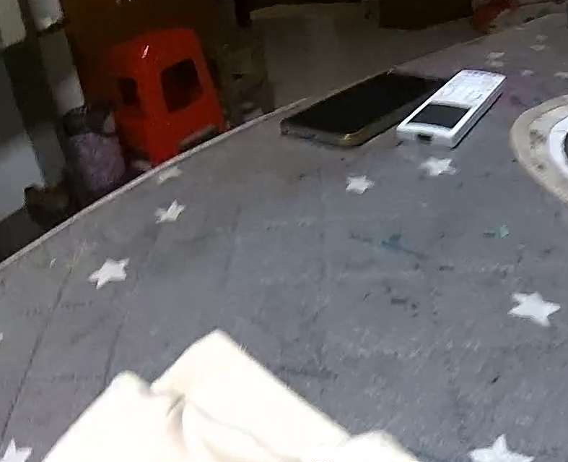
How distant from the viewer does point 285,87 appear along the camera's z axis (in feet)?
8.84

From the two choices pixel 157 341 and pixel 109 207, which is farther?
pixel 109 207

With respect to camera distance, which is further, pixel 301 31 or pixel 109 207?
pixel 301 31

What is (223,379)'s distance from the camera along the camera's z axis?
0.20 meters

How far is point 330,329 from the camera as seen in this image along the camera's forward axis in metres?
0.24

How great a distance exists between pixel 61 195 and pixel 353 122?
1.61 metres

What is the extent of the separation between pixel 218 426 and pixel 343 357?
0.07 m

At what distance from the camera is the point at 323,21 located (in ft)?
13.19

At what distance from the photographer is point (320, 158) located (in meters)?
0.39

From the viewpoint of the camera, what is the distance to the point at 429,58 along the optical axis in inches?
23.59

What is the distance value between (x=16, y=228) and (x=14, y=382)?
1.69 meters

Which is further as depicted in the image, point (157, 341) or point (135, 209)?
point (135, 209)

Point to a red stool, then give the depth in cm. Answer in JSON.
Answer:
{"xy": [163, 84], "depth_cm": 192.4}

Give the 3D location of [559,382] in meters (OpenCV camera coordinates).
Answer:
(0.112, 0.059, 0.192)

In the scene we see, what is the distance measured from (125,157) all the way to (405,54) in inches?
70.82

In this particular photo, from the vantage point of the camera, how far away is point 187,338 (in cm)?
25.1

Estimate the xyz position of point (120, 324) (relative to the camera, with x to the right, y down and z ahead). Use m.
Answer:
(-0.086, 0.045, 0.268)

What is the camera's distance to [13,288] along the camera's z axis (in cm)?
32.2
